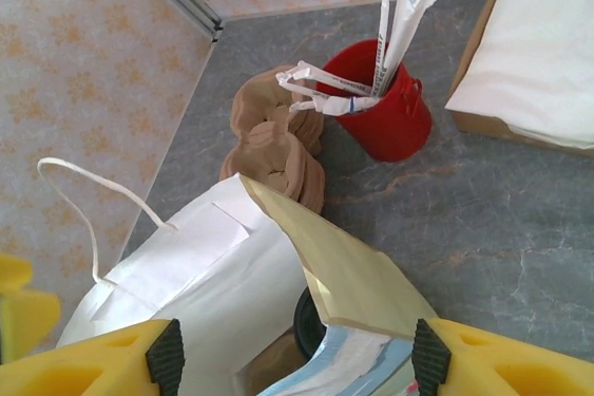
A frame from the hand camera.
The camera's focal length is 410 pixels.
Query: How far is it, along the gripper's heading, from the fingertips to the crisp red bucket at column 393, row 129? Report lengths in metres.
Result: Around 0.351 metres
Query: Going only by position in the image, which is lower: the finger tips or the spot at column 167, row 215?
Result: The finger tips
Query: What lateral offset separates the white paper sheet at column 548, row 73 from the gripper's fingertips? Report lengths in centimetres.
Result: Right by 24.5 centimetres
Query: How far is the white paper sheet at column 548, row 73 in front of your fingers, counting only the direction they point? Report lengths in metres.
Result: Around 0.334 metres
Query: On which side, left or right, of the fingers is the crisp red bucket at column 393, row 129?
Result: Right
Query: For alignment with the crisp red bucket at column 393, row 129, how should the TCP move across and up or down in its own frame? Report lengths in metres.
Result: Right by 0.103 metres / down by 0.070 metres
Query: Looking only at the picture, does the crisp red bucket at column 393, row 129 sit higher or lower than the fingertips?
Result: Higher
